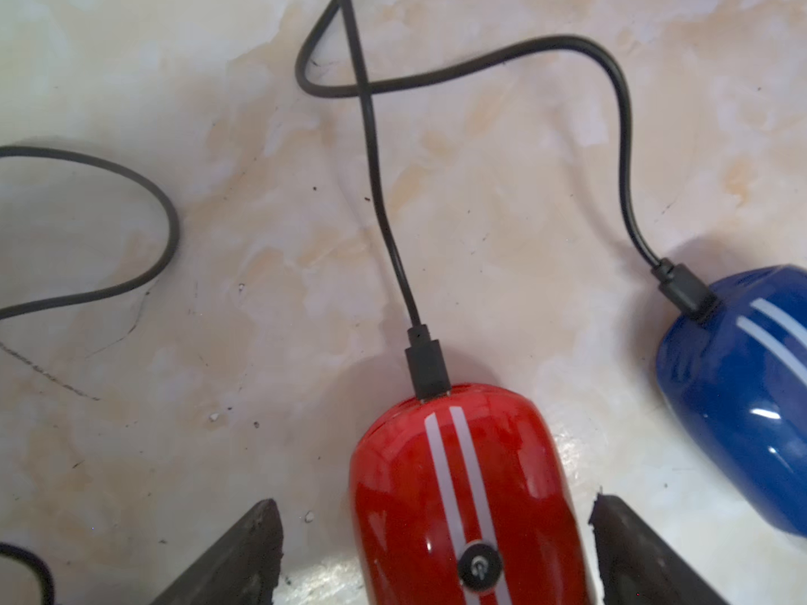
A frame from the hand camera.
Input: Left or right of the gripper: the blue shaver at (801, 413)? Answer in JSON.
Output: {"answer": "right"}
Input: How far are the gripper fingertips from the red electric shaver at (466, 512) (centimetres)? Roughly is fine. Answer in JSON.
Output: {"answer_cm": 2}
